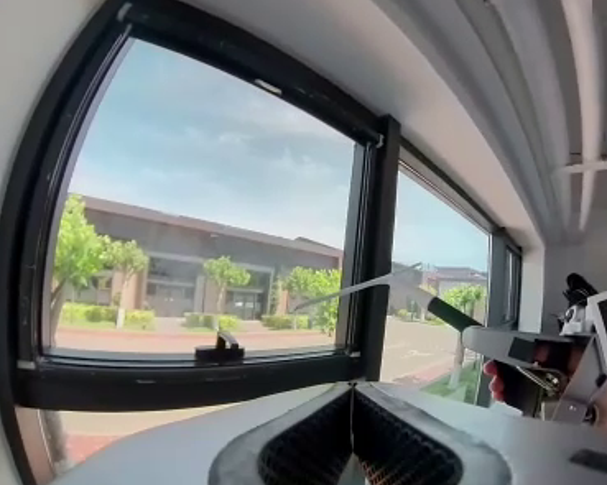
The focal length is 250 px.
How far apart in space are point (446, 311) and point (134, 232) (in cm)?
63.3

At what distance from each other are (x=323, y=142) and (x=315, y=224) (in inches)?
11.49

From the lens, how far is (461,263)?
143.7 cm

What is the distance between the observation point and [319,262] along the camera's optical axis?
80.4 centimetres

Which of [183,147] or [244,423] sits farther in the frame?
[183,147]

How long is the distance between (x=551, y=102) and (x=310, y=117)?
3.409 feet

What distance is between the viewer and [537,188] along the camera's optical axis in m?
1.392

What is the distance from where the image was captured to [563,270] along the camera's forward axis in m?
2.156

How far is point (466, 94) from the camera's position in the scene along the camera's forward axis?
71.6 cm

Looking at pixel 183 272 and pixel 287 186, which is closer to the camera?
pixel 183 272

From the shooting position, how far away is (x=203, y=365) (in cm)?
51.7

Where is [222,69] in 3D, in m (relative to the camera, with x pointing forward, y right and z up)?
(0.574, -0.217, 0.438)

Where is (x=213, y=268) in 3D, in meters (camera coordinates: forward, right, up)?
(0.630, -0.231, -0.065)

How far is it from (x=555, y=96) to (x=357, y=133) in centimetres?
88.5

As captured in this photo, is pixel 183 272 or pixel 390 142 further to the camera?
pixel 390 142

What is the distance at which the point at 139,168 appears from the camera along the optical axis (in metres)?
0.546

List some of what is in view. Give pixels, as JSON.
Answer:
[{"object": "squeegee", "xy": [375, 283]}]

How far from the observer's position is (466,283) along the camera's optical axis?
1.475 meters
